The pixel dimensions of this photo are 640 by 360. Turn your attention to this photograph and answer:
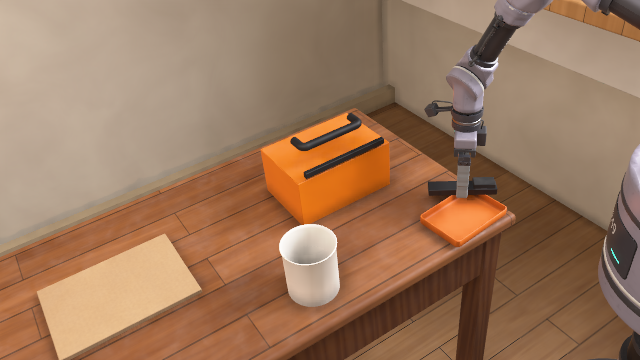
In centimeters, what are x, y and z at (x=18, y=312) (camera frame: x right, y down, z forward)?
(-64.6, 28.4, 123.3)

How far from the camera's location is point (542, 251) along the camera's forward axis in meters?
2.212

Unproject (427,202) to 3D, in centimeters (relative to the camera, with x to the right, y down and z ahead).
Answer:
(26.1, 5.5, 140.0)

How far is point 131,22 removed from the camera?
2284 mm

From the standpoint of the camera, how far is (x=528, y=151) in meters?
2.461

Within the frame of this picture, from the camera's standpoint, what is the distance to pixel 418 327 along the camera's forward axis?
198.4cm

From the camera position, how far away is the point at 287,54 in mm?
2763

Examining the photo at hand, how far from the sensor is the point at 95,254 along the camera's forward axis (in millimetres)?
1356

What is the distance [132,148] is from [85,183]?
0.250m

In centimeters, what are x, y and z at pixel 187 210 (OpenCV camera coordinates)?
(-33.5, 7.7, 145.5)

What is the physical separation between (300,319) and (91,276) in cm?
49.2

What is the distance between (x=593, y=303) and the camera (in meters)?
2.000

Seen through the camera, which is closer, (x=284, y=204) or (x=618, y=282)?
(x=618, y=282)

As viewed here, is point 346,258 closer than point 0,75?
Yes

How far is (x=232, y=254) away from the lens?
1.316 m

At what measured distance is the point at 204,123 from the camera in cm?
269.5

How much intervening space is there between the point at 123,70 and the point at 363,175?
4.584 feet

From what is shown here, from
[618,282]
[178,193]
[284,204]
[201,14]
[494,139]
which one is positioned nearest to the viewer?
[618,282]

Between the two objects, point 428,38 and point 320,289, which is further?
point 428,38

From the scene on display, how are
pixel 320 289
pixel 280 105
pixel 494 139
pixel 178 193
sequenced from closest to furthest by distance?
pixel 320 289 → pixel 178 193 → pixel 494 139 → pixel 280 105

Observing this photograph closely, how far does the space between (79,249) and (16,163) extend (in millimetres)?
1152

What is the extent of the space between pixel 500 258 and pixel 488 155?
2.133ft

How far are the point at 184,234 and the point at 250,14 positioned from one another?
145.4 cm
